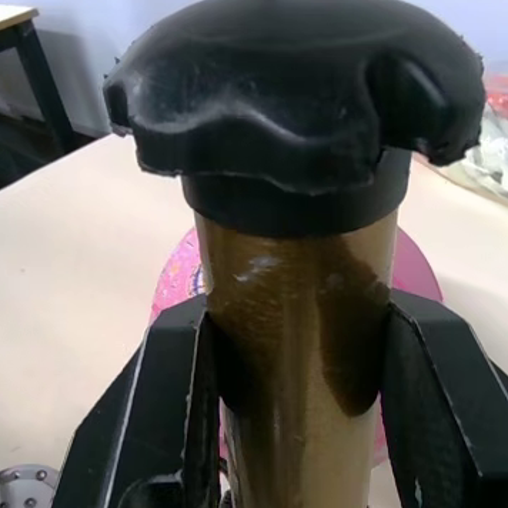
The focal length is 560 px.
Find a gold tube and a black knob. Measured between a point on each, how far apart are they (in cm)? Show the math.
Gold tube: pixel (296, 304), depth ≈ 7.4 cm
Black knob: pixel (286, 94), depth ≈ 5.9 cm
Offset across the image ≈ 2.3 cm
Depth offset = 7.4 - 5.9 = 1.5 cm
Distance = sqrt(offset across the image^2 + depth offset^2) = sqrt(2.3^2 + 1.5^2) = 2.7 cm
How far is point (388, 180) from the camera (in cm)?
6.9
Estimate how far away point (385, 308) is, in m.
0.082
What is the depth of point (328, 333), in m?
0.077
